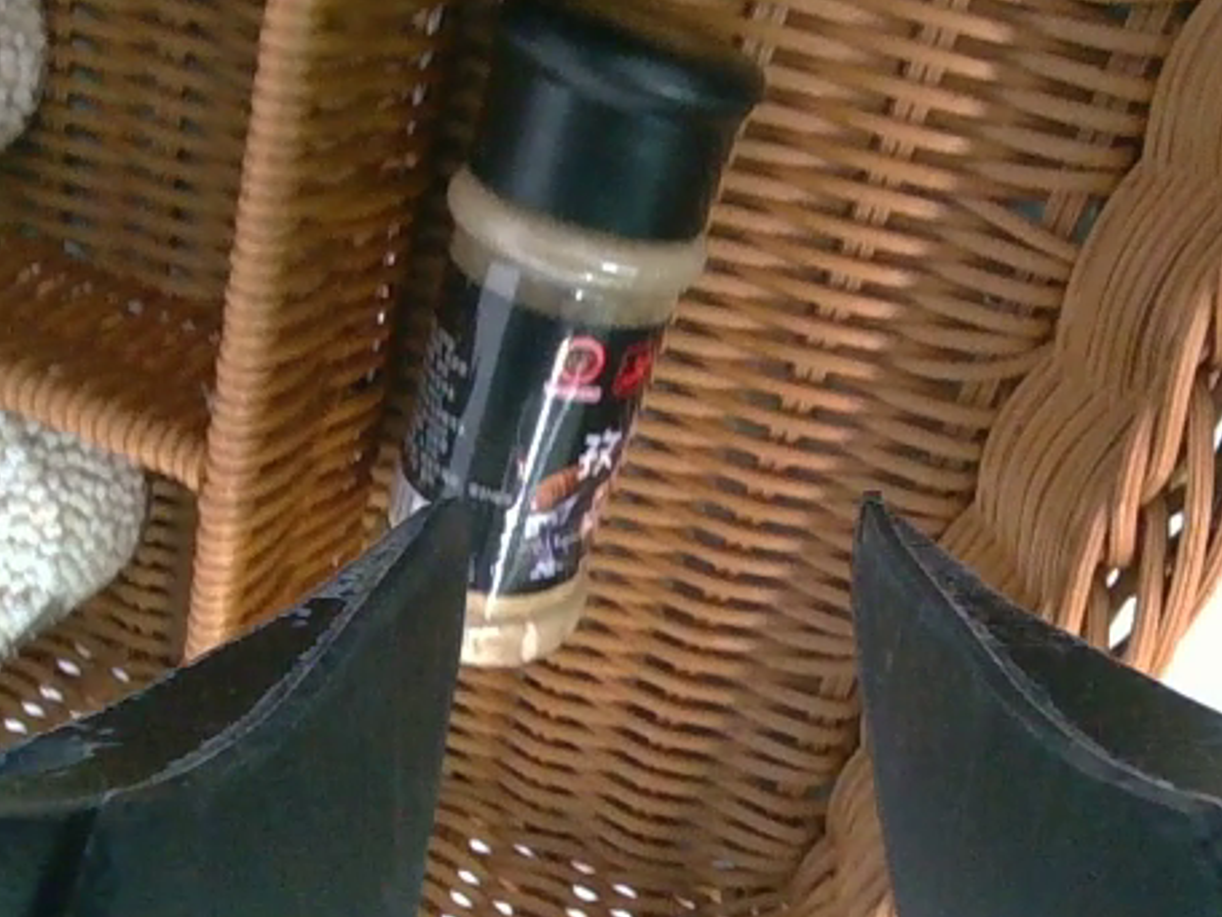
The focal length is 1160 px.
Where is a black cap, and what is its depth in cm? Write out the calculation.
Pixel: (623, 100)
Endpoints: (492, 83), (726, 161)
Apparent span = sqrt((726 - 492)^2 + (161 - 83)^2) = 247 px
Actual span: about 3.4 cm
Depth = focal length * actual span / apparent span = 1160 * 3.4 / 247 = 16.0 cm
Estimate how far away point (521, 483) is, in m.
0.18
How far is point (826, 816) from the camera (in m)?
0.22
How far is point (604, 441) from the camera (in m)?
0.18
